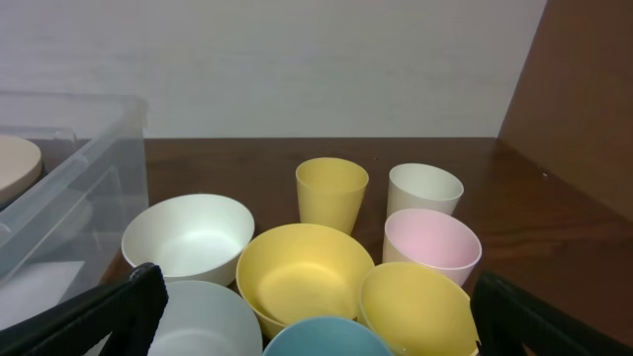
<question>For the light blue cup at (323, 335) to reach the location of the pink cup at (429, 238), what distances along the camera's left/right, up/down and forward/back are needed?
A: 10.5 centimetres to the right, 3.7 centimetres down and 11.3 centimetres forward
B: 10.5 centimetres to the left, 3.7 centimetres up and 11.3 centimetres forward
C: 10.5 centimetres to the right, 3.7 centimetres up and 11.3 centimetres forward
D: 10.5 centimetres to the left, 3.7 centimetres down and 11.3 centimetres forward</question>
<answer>C</answer>
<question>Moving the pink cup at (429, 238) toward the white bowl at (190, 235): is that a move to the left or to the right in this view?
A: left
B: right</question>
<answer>A</answer>
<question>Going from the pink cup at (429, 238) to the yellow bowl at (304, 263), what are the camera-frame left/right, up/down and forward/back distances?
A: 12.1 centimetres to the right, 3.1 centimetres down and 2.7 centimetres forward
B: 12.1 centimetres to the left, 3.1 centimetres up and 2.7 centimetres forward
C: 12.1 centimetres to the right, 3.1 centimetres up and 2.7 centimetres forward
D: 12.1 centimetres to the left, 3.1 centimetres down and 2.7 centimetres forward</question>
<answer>D</answer>
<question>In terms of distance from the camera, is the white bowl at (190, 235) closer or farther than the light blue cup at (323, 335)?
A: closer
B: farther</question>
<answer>B</answer>
